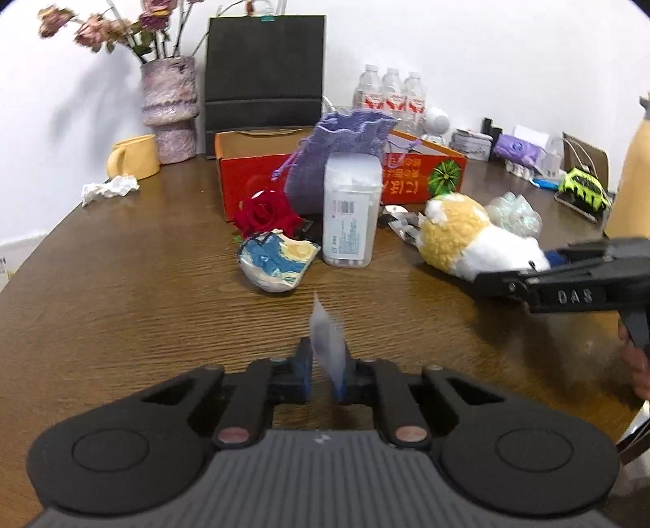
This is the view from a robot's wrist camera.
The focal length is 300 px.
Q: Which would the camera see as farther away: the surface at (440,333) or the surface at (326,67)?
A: surface at (326,67)
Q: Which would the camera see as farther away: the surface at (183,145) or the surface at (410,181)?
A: surface at (183,145)
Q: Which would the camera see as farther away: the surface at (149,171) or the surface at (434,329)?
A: surface at (149,171)
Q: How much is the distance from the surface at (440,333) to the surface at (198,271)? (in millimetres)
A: 193
